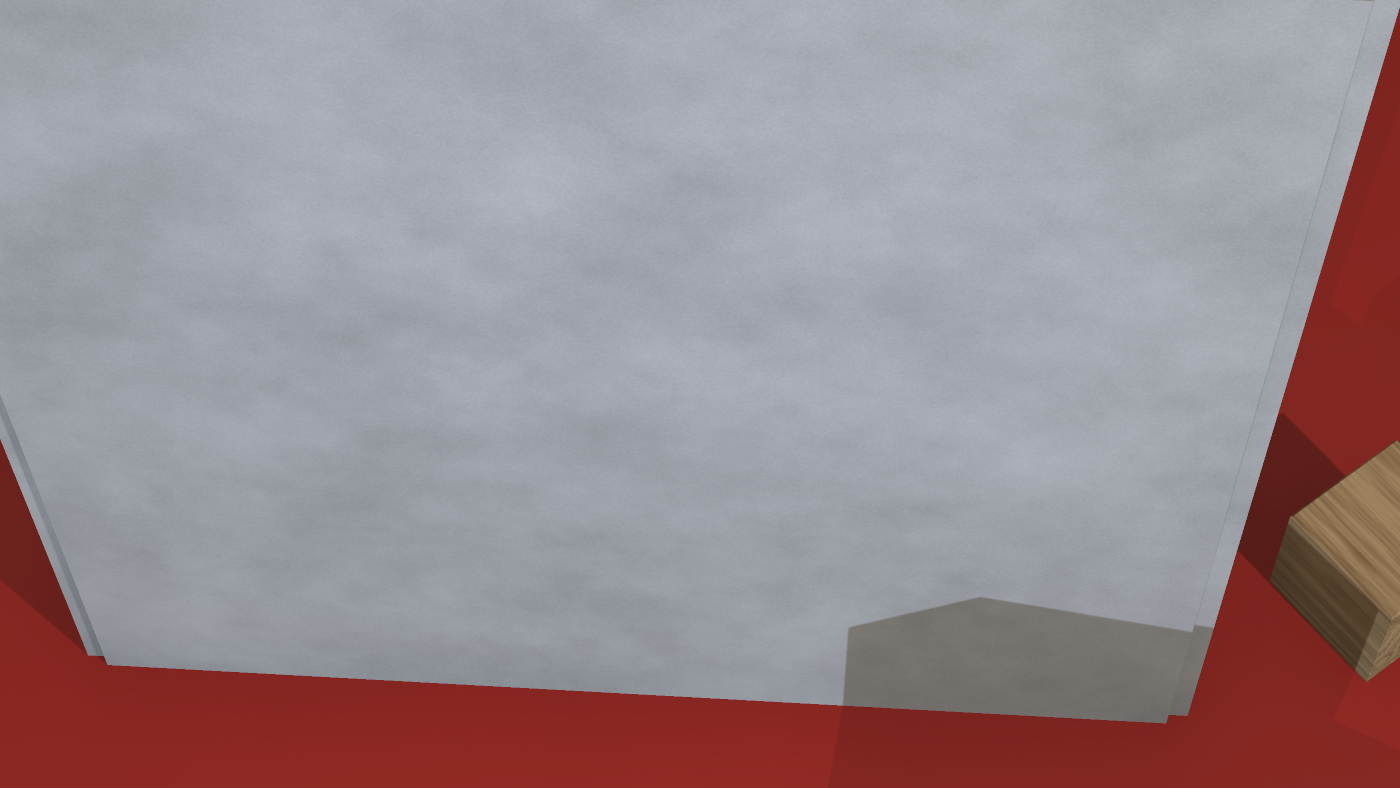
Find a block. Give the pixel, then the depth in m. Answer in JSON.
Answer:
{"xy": [1349, 564], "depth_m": 1.125}

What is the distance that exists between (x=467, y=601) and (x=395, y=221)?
0.788 ft

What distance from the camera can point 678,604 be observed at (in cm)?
109.3

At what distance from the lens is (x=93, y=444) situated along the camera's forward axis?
1020 millimetres

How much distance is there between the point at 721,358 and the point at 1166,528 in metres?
0.17

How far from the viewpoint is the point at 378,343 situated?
954 mm

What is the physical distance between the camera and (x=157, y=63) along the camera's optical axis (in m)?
0.84

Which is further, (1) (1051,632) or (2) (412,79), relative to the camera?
(1) (1051,632)

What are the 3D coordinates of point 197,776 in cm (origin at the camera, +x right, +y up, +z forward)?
(-18.2, -13.8, 114.4)

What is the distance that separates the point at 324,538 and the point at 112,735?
14.4cm

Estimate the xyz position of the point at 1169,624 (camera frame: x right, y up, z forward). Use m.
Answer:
(0.161, -0.079, 1.082)

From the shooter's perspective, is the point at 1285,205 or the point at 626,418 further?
the point at 626,418

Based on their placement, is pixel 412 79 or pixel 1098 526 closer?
pixel 412 79

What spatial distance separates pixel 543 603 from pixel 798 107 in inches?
12.38

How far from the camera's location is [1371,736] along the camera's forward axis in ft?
3.77

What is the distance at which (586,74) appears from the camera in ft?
2.71

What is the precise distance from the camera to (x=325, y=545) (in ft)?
3.52

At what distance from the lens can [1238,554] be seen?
3.892 ft
